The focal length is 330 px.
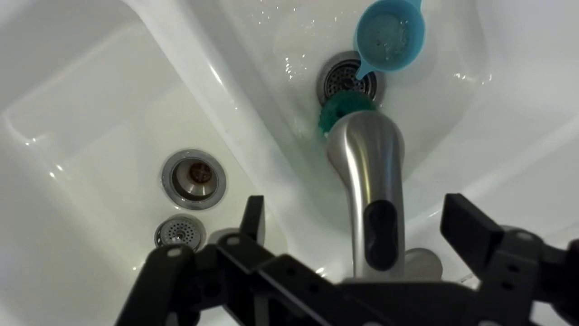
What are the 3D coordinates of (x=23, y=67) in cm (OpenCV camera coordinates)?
(-37.7, -13.7, 46.7)

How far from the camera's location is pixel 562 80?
1.313ft

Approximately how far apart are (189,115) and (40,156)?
0.26 m

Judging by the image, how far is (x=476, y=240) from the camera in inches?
5.12

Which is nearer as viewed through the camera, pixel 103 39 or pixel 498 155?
pixel 498 155

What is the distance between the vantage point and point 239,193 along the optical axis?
1.965 feet

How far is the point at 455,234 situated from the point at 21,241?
59.9 centimetres

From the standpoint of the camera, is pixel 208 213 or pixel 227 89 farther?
pixel 208 213

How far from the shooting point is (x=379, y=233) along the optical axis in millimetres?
196

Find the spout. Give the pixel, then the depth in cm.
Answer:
(375, 171), 20.6 cm

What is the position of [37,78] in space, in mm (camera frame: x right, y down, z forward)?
(-394, -135, 514)

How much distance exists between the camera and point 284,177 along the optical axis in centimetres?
41.3

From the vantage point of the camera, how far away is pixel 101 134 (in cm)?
55.8

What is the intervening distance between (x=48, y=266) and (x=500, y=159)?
0.66 meters

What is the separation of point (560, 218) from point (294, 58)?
1.369 feet

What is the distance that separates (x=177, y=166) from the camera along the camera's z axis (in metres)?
0.59

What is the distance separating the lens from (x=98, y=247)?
23.57 inches

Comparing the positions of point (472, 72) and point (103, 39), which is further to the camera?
point (472, 72)
